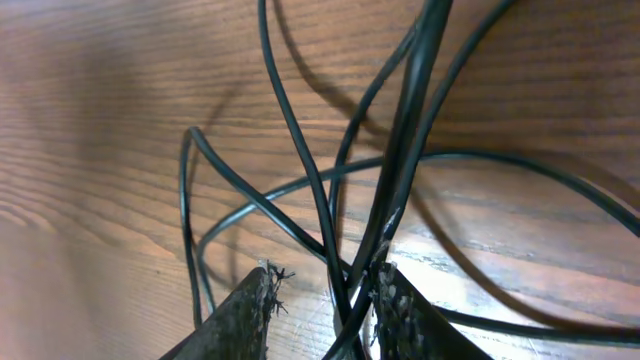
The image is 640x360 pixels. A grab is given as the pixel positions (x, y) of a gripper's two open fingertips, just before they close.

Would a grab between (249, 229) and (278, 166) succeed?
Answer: Yes

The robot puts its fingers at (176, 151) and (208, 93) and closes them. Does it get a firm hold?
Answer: No

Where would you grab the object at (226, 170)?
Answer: [[242, 212], [264, 169]]

